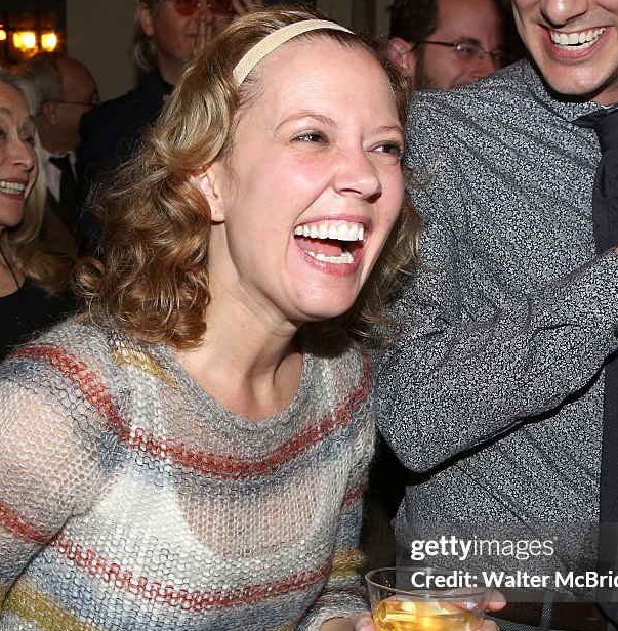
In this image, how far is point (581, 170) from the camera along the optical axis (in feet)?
5.66

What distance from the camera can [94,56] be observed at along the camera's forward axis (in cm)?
1032

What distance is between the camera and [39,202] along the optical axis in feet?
10.6

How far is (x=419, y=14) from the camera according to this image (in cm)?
313

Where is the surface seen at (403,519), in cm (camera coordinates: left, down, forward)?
(-15, 32, 181)

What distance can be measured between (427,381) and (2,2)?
972cm

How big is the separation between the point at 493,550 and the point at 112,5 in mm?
9371

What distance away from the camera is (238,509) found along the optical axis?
1.42 metres

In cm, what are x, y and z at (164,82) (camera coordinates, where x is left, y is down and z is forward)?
(42, -68, 345)

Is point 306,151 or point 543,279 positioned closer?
point 306,151

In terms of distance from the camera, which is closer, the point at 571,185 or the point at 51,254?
the point at 571,185

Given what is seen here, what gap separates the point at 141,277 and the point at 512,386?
499 mm

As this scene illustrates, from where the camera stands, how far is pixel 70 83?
190 inches

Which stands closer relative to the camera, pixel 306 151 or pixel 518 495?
pixel 306 151

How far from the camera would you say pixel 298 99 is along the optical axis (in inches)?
55.3

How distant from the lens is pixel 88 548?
52.7 inches

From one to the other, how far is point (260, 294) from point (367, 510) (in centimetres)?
129

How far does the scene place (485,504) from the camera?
5.52ft

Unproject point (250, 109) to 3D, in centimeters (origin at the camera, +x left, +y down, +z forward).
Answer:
(7, -25, 144)

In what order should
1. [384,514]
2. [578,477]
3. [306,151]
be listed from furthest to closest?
[384,514]
[578,477]
[306,151]

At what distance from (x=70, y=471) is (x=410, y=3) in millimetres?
2203

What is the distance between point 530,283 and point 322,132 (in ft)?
1.44

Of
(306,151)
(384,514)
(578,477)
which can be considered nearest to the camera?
(306,151)
